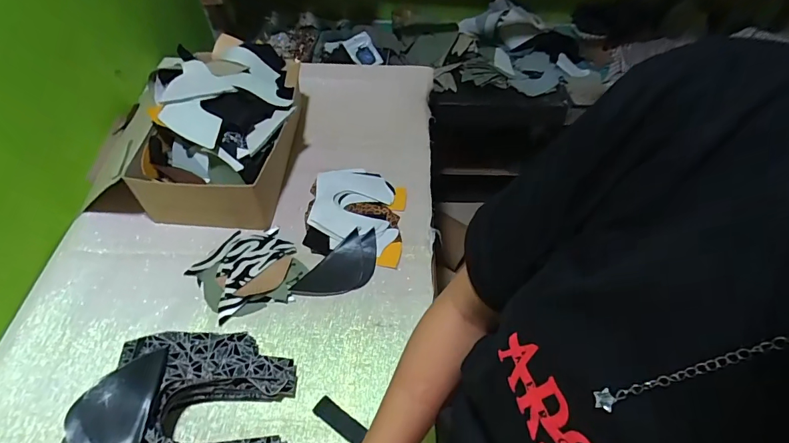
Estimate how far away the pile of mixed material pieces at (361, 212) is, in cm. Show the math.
Opposite edges: (377, 173), (377, 265)
Real size ~ 15.6 cm
Size in pixels = 265 - 173 = 92 px
Focal length ~ 420 px
Depth = focal length * real size / size in pixels = 420 * 15.6 / 92 = 71.2 cm
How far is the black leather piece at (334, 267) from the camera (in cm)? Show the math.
Opposite edges: (301, 295), (374, 228)
Real size ~ 15.5 cm
Size in pixels = sqrt((374 - 301)**2 + (295 - 228)**2) = 99 px
Depth = focal length * real size / size in pixels = 420 * 15.5 / 99 = 65.8 cm
